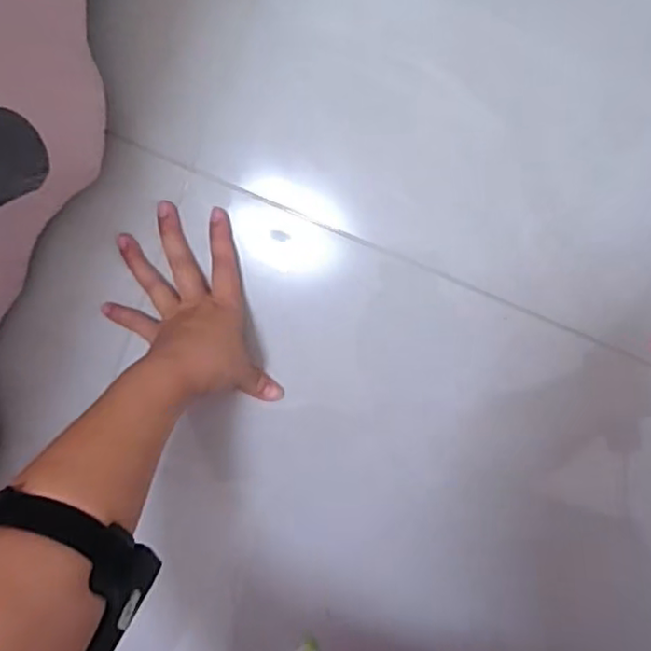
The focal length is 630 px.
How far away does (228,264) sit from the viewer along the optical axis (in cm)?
49.2

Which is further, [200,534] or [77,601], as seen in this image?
[200,534]

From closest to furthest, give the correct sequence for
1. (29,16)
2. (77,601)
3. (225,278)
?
(77,601) → (29,16) → (225,278)

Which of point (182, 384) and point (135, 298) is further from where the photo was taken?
point (135, 298)

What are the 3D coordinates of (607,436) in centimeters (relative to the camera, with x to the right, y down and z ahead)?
(30.3, 12.0, 65.5)

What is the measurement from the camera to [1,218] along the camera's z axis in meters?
0.453

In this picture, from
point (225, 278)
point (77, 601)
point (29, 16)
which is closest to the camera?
point (77, 601)

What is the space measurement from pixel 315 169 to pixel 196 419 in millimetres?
223

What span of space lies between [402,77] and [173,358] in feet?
0.945

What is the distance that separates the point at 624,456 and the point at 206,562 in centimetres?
43.7

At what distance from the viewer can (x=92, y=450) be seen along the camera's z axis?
13.82 inches

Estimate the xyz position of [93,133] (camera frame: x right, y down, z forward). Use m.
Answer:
(-0.161, -0.133, 0.452)

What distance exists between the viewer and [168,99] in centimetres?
48.3

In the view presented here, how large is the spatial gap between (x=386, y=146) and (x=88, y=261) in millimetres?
250

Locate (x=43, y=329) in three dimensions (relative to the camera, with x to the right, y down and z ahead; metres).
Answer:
(-0.218, 0.004, 0.501)

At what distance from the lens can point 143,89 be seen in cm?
47.5

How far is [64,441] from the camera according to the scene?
35.7 cm

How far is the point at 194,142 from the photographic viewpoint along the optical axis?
49.5 cm

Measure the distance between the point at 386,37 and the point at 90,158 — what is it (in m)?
0.247

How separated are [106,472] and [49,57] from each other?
0.851ft

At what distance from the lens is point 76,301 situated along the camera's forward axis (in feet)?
1.644

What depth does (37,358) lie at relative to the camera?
0.504 m

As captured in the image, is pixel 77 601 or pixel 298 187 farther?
pixel 298 187
